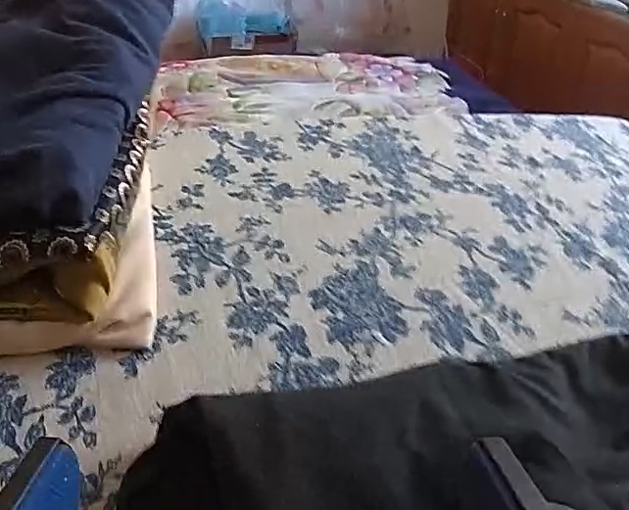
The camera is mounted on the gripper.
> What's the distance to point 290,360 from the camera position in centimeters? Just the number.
26.4
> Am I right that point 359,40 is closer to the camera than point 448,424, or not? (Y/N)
N
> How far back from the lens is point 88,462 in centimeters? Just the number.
21.0
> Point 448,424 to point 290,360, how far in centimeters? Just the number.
8.1
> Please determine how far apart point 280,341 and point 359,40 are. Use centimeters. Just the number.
203.5
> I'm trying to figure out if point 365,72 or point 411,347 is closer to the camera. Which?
point 411,347
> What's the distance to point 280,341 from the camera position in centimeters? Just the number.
27.4
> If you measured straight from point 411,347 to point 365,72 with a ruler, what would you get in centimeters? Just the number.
123.0
